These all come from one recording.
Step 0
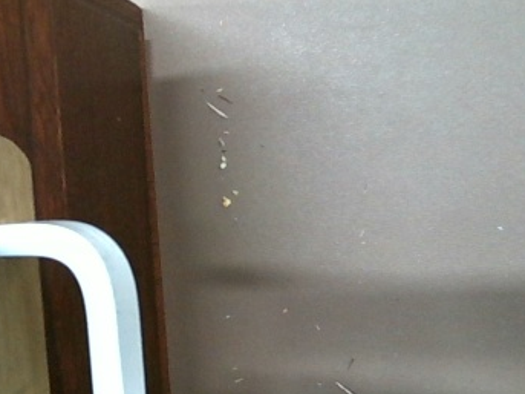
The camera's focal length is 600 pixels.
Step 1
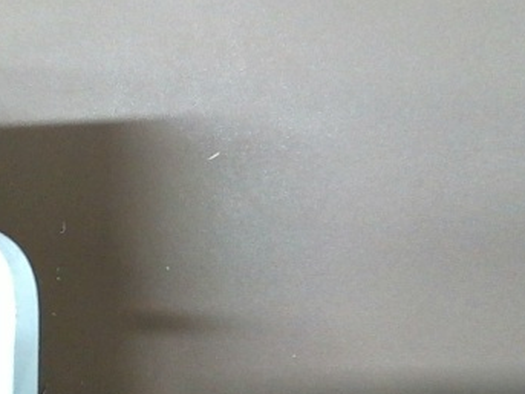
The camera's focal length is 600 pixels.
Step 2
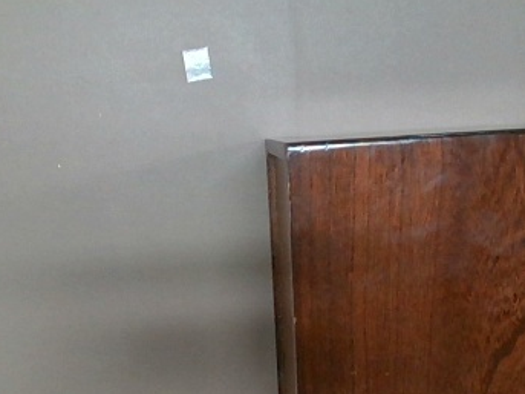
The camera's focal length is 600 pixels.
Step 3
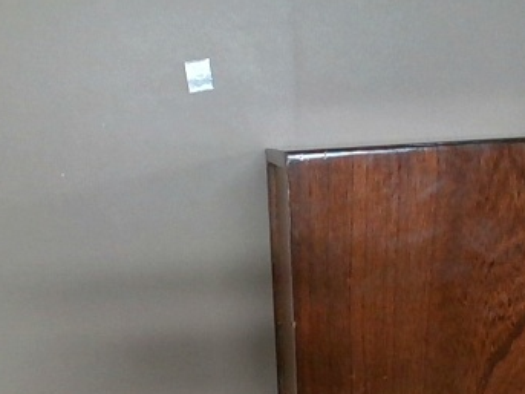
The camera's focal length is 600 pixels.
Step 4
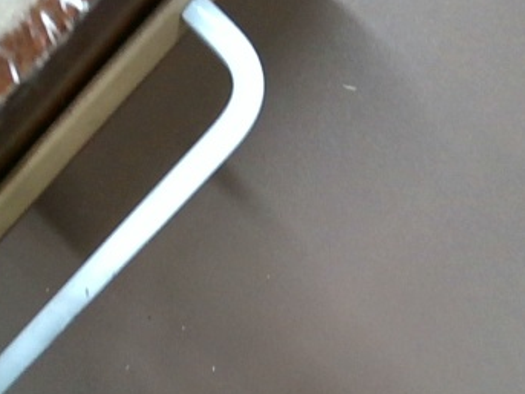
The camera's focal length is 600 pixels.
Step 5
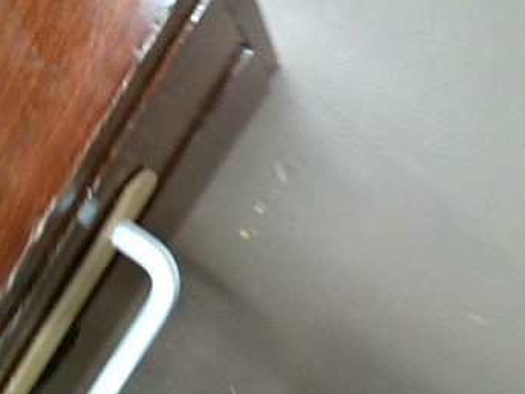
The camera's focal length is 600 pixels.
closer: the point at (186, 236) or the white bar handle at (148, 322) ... white bar handle at (148, 322)
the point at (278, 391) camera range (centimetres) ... 36
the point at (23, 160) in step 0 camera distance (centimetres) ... 15
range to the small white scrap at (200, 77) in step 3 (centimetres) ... 57
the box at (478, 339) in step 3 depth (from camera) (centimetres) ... 40
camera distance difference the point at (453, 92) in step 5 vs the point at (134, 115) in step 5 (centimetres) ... 19
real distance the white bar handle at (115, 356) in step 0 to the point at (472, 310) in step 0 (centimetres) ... 18
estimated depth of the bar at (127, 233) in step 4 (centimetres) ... 14
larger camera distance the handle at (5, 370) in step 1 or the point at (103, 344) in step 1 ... point at (103, 344) in step 1
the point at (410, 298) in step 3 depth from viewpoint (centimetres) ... 39
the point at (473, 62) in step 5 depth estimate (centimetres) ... 34
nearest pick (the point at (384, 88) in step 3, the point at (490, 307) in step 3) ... point at (490, 307) in step 3
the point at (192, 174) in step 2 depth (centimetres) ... 57
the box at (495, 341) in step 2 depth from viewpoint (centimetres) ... 39
